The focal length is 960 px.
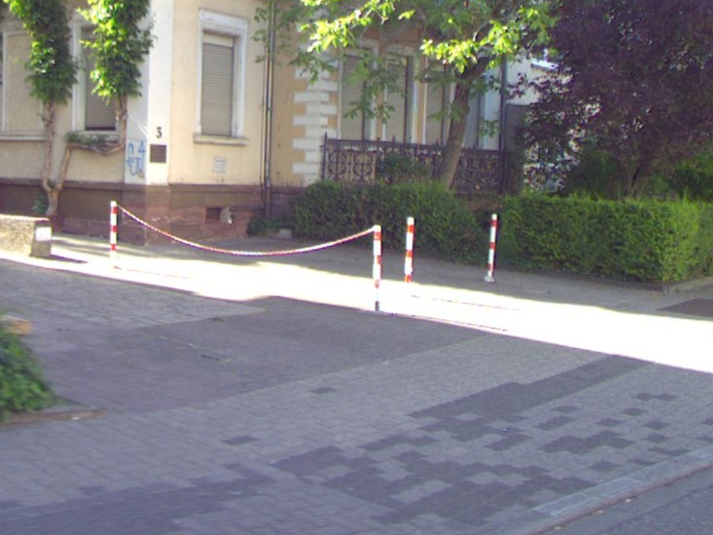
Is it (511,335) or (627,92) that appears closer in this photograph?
(511,335)

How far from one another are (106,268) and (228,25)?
638 centimetres

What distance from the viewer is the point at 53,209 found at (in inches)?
672

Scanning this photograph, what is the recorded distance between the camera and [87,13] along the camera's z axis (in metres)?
16.2

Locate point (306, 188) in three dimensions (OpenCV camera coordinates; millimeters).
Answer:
(-914, -1375, 17401)

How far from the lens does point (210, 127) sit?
17324 millimetres

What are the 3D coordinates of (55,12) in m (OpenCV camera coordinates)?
(-5.50, -4.52, 16.74)

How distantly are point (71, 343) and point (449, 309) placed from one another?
453 cm

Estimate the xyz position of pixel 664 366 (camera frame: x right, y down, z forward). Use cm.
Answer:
(252, 78, 884)

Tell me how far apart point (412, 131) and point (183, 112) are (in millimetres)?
5959

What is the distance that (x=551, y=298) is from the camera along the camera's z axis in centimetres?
1241

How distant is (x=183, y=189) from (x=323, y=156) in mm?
2887

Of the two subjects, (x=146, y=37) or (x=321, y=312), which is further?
(x=146, y=37)

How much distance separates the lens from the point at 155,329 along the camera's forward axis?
28.5 ft

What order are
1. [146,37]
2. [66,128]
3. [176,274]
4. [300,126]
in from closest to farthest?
[176,274], [146,37], [66,128], [300,126]

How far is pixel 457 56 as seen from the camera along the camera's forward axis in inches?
519

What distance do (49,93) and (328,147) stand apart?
5296mm

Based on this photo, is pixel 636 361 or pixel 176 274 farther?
pixel 176 274

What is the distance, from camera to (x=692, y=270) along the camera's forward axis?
48.5 feet

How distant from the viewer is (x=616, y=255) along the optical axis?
14558 mm

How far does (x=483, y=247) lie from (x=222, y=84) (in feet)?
18.3

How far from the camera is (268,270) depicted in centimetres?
1334

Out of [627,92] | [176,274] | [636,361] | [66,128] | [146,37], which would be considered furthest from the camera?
[66,128]
